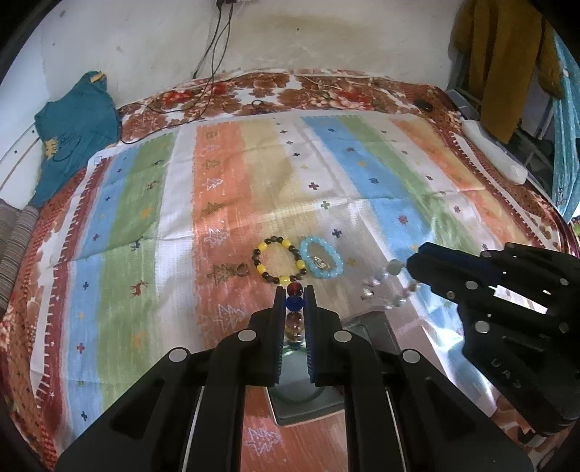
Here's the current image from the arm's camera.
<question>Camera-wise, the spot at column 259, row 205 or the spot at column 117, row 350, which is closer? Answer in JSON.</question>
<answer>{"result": "spot at column 117, row 350"}</answer>
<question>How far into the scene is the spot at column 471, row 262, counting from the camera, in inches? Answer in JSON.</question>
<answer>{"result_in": 3.9}</answer>
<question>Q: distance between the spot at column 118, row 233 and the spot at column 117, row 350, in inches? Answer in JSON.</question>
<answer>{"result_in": 8.6}</answer>
